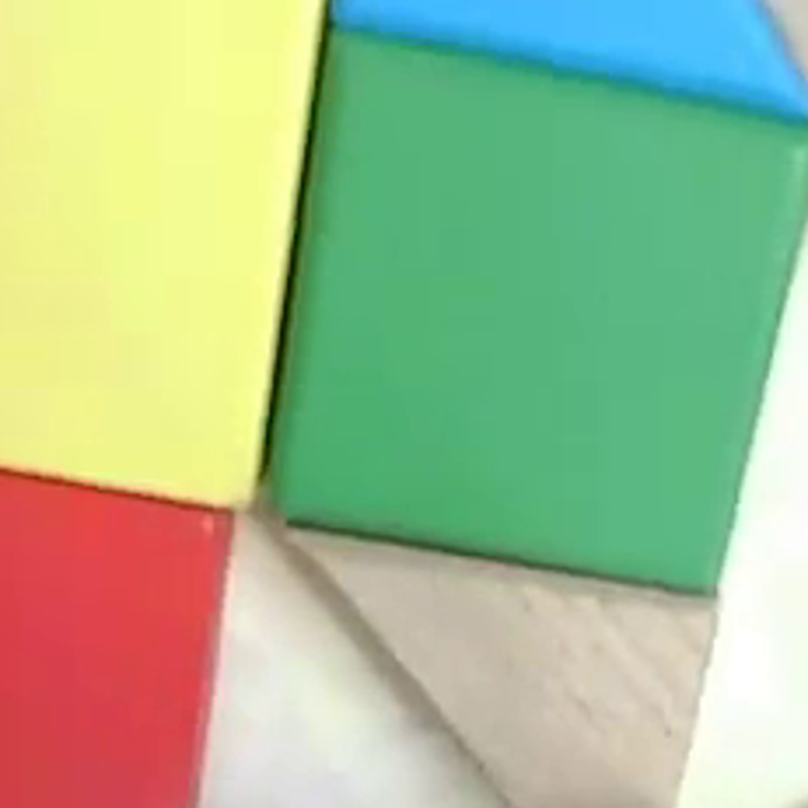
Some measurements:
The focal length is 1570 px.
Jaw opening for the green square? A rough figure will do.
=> 0.04 m
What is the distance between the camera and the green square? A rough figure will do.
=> 0.12 m
